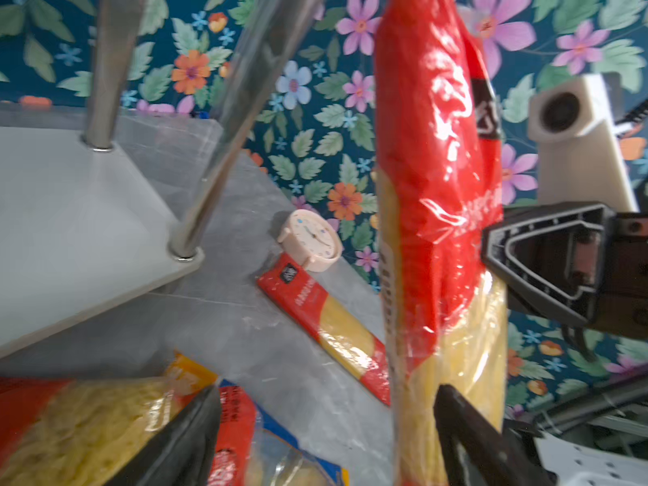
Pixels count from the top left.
Please tell me the depth of the spot at (x=31, y=92) as seen from the camera.
=> It's 392 millimeters away.
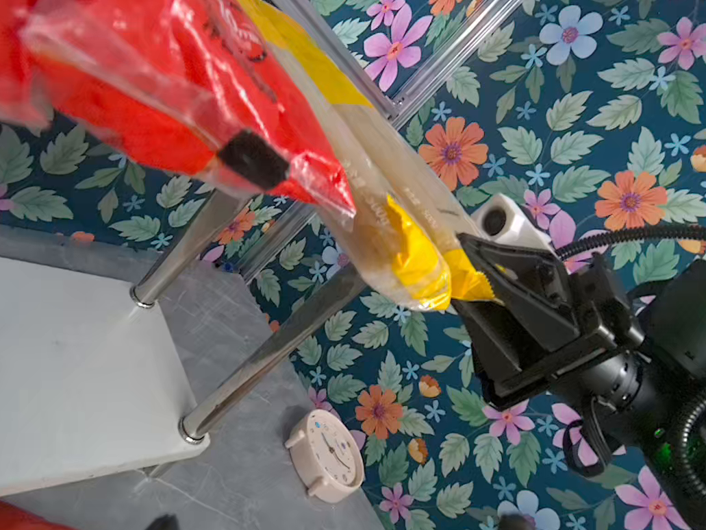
Please tell me the depth of the spot at (x=146, y=23) as seen from the camera.
=> It's 83 millimeters away.
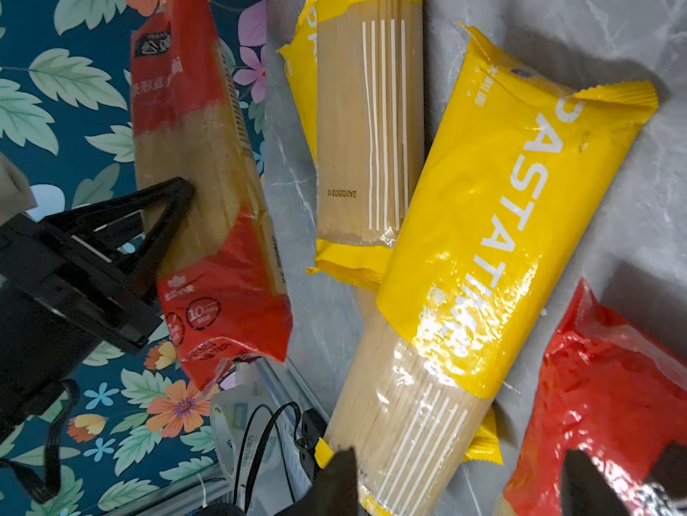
Please tell me the depth of the spot at (x=465, y=137) as seen from the camera.
=> It's 186 millimeters away.
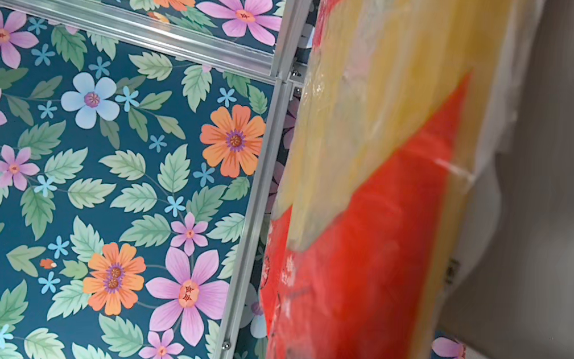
Please tell me the depth of the spot at (x=312, y=1) as seen from the camera.
=> It's 487 millimeters away.
